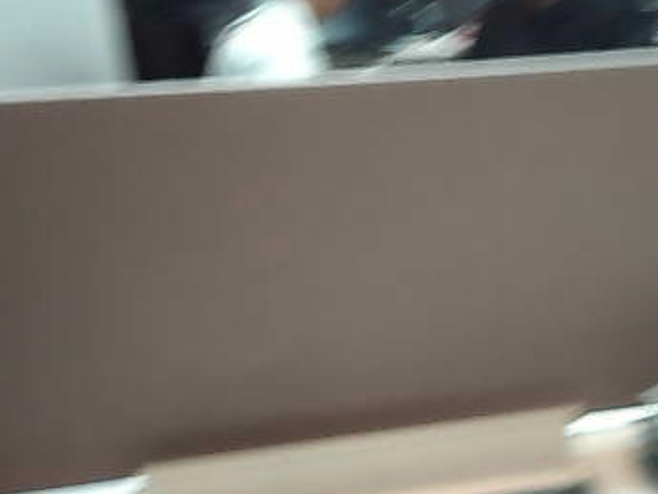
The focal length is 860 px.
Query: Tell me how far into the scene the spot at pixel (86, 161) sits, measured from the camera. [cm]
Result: approx. 62.8 cm
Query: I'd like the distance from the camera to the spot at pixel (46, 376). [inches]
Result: approx. 26.7 in
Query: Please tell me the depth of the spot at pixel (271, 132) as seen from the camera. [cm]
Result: approx. 63.8 cm
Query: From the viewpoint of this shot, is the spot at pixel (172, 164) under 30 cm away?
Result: no
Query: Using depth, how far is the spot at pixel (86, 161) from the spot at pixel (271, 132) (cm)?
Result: approx. 13.0 cm
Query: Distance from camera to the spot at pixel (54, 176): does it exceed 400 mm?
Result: yes
